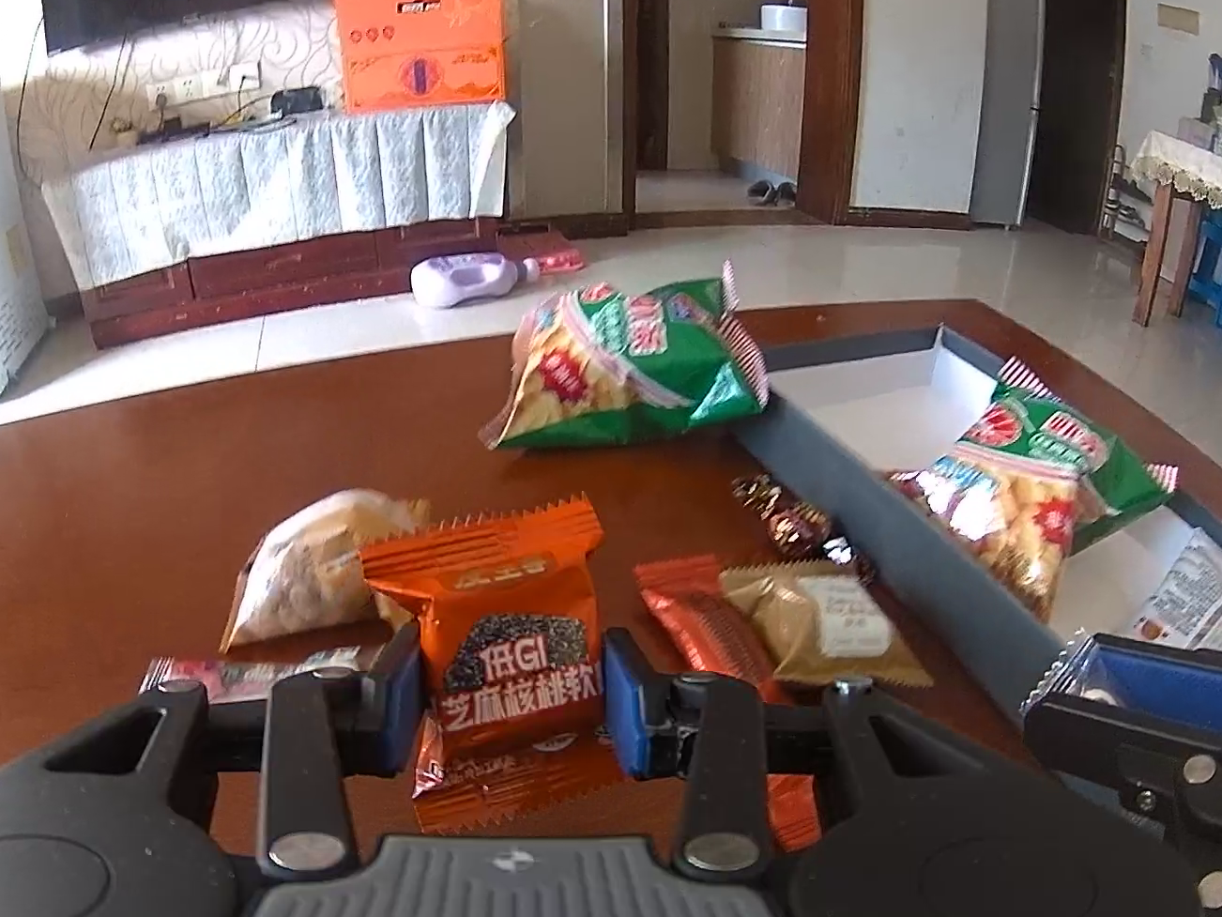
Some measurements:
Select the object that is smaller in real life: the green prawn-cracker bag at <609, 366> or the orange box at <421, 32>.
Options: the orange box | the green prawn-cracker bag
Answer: the green prawn-cracker bag
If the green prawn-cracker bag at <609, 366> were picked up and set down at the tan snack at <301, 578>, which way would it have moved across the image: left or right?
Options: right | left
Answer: left
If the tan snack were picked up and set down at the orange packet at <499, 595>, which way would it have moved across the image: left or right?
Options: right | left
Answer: right
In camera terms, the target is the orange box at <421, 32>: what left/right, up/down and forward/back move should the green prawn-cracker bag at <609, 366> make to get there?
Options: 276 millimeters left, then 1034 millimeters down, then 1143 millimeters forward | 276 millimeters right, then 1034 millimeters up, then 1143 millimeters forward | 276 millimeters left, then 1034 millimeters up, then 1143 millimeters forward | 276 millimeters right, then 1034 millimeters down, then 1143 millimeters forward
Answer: 276 millimeters left, then 1034 millimeters up, then 1143 millimeters forward
